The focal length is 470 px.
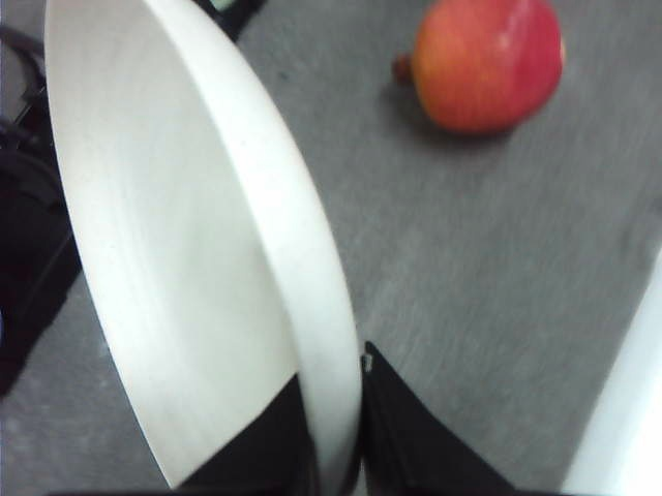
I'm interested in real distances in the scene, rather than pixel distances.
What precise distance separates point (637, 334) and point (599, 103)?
0.14 meters

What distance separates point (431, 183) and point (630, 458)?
17.5 cm

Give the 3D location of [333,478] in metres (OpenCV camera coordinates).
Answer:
(-0.002, 0.043, 0.088)

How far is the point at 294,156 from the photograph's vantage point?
3.28 inches

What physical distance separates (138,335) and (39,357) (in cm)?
14.2

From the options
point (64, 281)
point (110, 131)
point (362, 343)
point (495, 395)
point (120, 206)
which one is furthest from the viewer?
point (64, 281)

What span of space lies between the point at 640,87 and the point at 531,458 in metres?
0.22

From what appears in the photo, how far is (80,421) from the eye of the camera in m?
0.29

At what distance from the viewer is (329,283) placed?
0.271 ft

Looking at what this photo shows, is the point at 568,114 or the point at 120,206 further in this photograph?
the point at 568,114

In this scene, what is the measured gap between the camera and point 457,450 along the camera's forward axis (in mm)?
78

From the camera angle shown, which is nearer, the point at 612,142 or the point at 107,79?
the point at 107,79

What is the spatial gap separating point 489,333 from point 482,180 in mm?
92

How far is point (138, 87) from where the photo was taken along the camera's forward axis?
0.17 meters

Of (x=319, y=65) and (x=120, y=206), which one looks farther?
(x=319, y=65)

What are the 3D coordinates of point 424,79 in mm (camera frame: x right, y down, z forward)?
(43, -91, 254)

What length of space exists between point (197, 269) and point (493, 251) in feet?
0.54

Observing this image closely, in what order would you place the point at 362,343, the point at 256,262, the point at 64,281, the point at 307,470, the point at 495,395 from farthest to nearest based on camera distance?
1. the point at 64,281
2. the point at 362,343
3. the point at 495,395
4. the point at 256,262
5. the point at 307,470

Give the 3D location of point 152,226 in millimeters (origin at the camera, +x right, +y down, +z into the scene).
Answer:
(-84, -9, 205)

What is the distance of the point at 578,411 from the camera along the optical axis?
23.5cm

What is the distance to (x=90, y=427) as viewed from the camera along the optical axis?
0.29m

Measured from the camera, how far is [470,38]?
0.23 m

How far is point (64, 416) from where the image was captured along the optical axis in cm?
29.7
